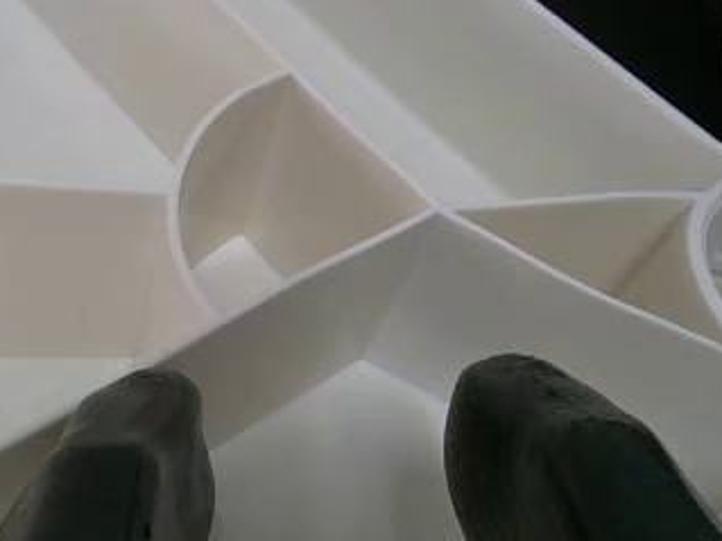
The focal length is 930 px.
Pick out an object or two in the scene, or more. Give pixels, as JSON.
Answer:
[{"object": "raised rib", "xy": [290, 331]}]

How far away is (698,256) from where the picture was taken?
14.4cm

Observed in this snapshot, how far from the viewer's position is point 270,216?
0.541 feet

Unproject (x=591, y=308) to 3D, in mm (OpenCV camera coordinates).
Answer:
(32, 6, 133)

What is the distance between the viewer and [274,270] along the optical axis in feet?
0.521

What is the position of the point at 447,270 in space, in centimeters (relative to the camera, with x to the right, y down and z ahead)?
(1.2, 0.0, 14.2)

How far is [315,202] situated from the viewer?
0.531 feet

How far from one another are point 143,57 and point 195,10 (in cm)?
1.5

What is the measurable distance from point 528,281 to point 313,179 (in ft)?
0.151

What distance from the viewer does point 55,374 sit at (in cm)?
13.8

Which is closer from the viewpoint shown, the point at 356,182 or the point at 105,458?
the point at 105,458

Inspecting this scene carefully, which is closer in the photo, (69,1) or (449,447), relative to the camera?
(449,447)

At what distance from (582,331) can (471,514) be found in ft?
0.159

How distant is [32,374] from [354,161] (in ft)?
0.212

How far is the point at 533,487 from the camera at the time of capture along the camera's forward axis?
0.076 meters

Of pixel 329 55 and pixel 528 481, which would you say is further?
pixel 329 55

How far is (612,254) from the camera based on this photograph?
0.155m

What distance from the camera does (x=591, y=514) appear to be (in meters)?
0.067
